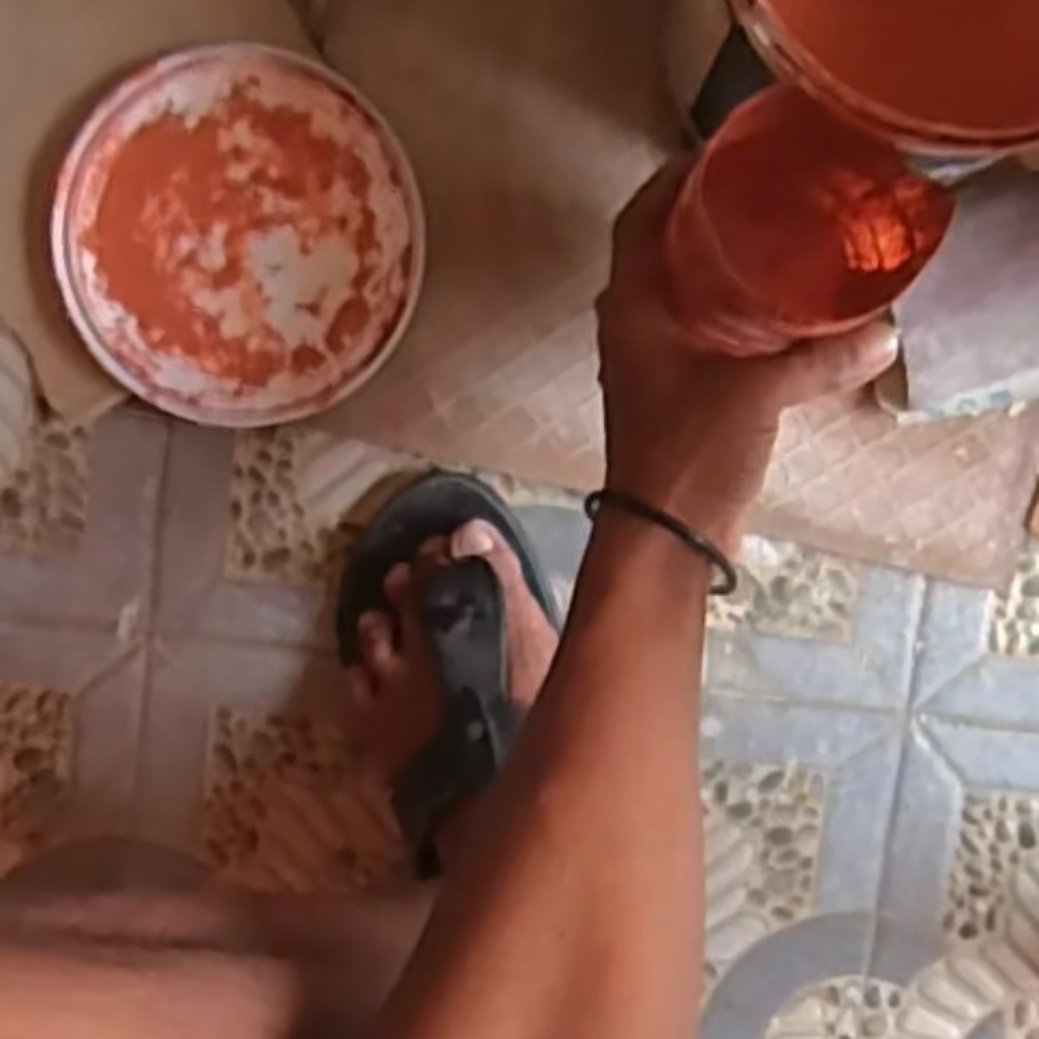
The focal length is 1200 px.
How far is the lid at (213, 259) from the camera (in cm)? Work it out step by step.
Edge pixels: (235, 43), (235, 429)
True size ≈ 18.8 cm
Size in the image = 429 - 43 = 386 px
Depth = focal length × true size / size in the image = 1200 × 18.8 / 386 = 58.4 cm
